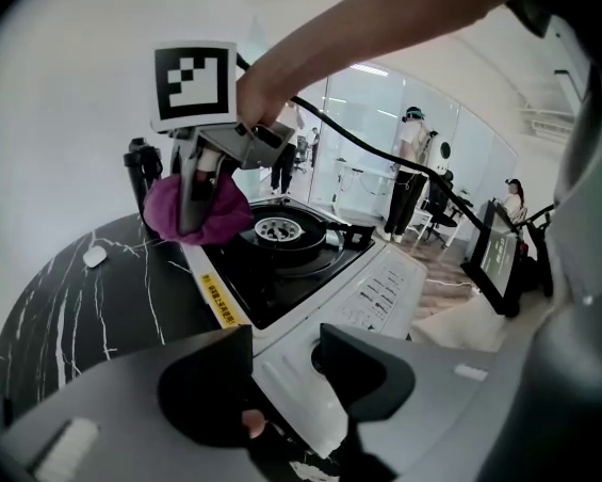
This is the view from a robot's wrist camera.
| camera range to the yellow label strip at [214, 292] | 123 millimeters |
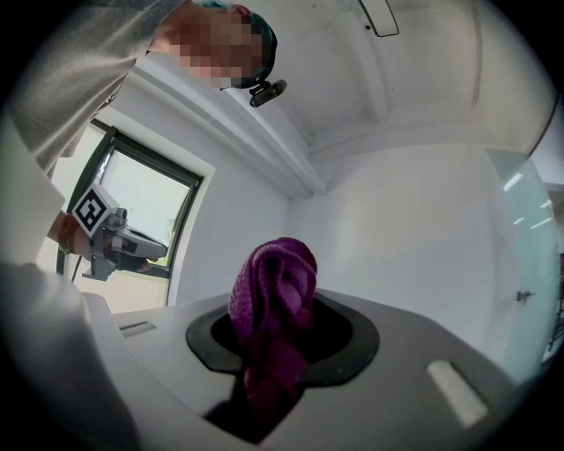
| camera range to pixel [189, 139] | 702 millimeters |
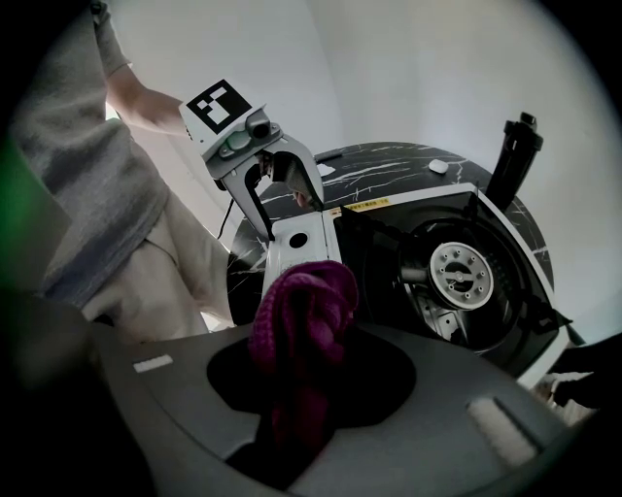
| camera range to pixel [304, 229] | 181 millimeters |
